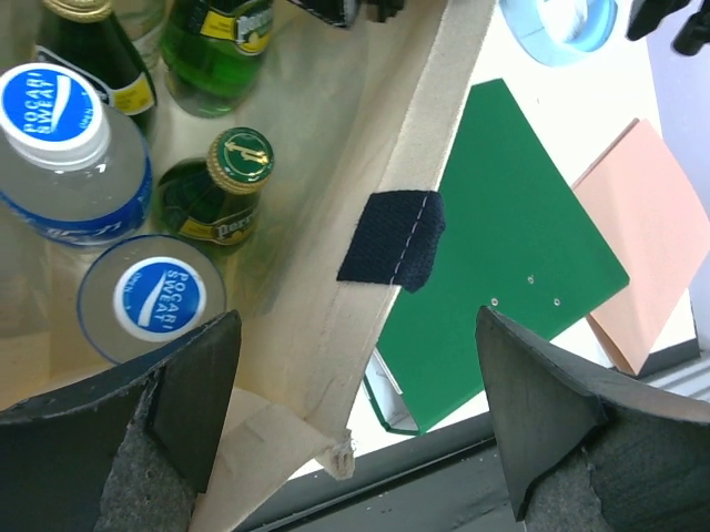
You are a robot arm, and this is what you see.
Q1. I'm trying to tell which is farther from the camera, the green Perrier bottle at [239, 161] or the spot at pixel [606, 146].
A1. the spot at pixel [606, 146]

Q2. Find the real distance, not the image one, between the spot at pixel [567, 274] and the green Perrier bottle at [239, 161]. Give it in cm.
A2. 38.1 cm

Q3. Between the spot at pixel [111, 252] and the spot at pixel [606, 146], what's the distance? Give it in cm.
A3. 64.9 cm

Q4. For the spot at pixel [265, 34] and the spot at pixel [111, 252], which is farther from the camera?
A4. the spot at pixel [265, 34]

